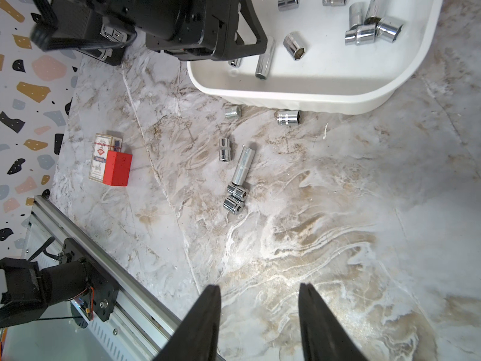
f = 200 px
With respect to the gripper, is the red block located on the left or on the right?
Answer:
left
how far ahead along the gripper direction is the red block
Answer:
27.6 centimetres
